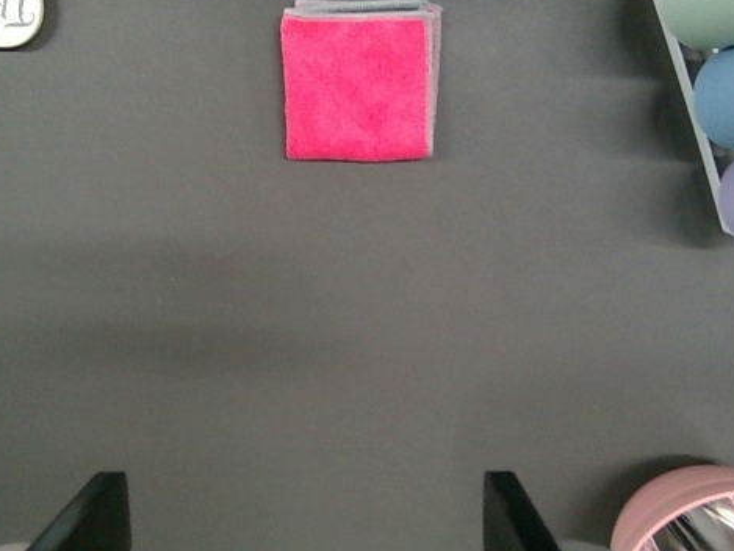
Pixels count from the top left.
**Question:** distance camera point (647,418)
Measure in inches. Return JSON.
**Answer:** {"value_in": 23.0}

**Question:** How far is point (489,102) to point (684,335) in inches? Return JSON.
**Answer:** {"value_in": 10.9}

**Question:** Can you measure point (612,223) to point (647,418) in inches? Return JSON.
**Answer:** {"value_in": 7.7}

**Question:** Roughly how far is point (47,454) from point (183,543) in the actual scene in inches? Return JSON.
**Answer:** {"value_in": 6.6}

